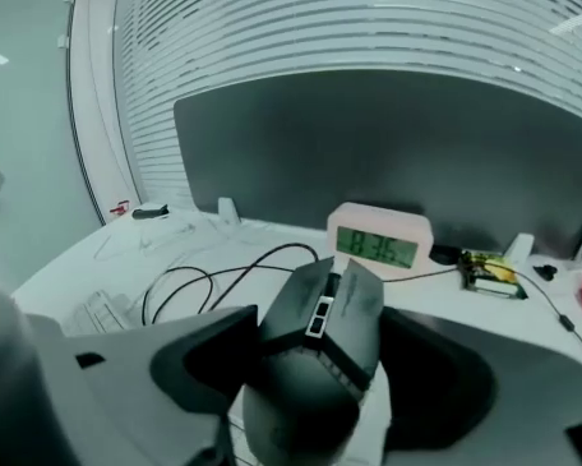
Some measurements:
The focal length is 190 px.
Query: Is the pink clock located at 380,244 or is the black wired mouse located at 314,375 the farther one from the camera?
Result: The pink clock
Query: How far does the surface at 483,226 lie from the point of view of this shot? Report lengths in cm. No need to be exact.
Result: 20 cm
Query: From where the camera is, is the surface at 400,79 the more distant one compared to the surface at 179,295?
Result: No
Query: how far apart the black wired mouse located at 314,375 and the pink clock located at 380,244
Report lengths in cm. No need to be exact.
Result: 18 cm
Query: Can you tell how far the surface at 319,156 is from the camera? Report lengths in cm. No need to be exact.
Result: 25 cm
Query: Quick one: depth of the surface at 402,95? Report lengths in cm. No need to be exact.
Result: 17 cm
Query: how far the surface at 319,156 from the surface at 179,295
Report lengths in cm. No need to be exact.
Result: 27 cm
